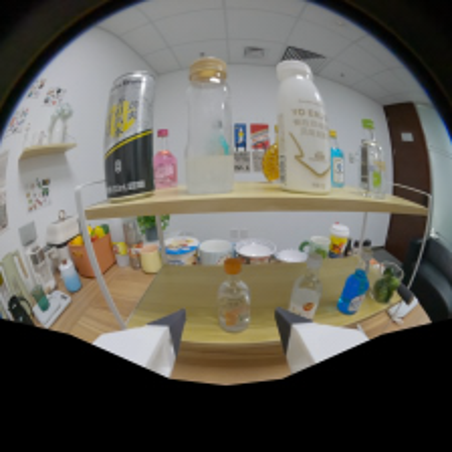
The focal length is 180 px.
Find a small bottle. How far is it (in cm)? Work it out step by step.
Pixel: (233, 299)
Edge pixels: (218, 295), (249, 295)
Size in pixels = 249 − 218 = 31 px
Actual size ≈ 3.4 cm
Distance = focal length × actual size / size in pixels = 180 × 3.4 / 31 = 19.7 cm
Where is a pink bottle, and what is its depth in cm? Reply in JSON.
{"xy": [166, 164], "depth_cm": 24.3}
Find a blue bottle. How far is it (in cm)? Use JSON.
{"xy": [356, 285], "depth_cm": 17.8}
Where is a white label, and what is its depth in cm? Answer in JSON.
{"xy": [305, 301], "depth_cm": 17.7}
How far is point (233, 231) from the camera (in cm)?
206.1
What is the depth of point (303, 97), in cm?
11.2
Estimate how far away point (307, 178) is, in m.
0.134
